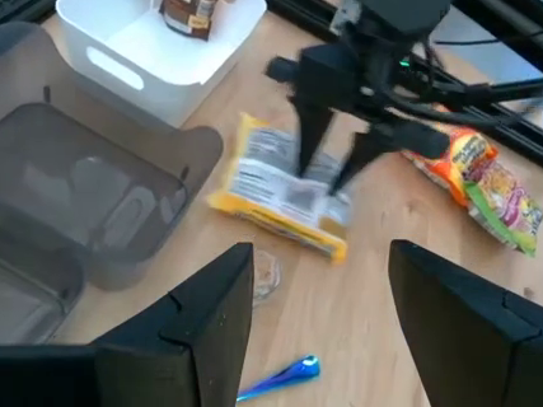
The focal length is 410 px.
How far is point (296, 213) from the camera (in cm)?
38.9
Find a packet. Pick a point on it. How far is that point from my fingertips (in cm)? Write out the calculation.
Where the fingertips would meet: at (318, 254), depth ~ 11.0 cm
Packet: at (284, 201), depth ~ 38.9 cm
Ahead = object depth - fingertip depth = 38.9 - 11.0 = 27.9 cm
Right of the fingertips ~ -0.7 cm
Down from the fingertips ~ -0.1 cm
Straight-line distance = sqrt(ahead**2 + right**2 + down**2) = sqrt(27.9**2 + (-0.7)**2 + (-0.1)**2) = 27.9 cm
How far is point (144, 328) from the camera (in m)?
0.062
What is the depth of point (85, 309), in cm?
30.6
